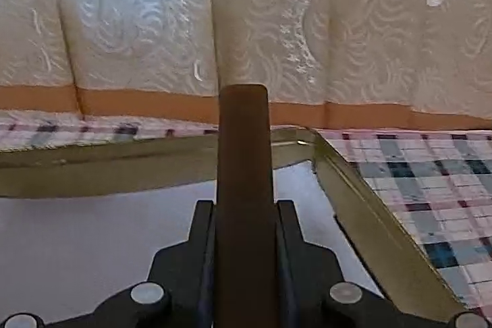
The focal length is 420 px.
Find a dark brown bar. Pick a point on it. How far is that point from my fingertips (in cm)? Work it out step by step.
Where the fingertips would meet: pixel (243, 219), depth ≈ 12.9 cm
Dark brown bar: pixel (244, 266), depth ≈ 9.8 cm
Ahead = object depth − fingertip depth = 9.8 − 12.9 = -3.1 cm
Right of the fingertips ≈ 0.0 cm
Down from the fingertips ≈ 0.4 cm
Straight-line distance = √(ahead² + right² + down²) = √((-3.1)² + 0.0² + 0.4²) = 3.1 cm
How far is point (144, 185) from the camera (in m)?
0.289
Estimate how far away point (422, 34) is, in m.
0.358
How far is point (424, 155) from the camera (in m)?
0.363
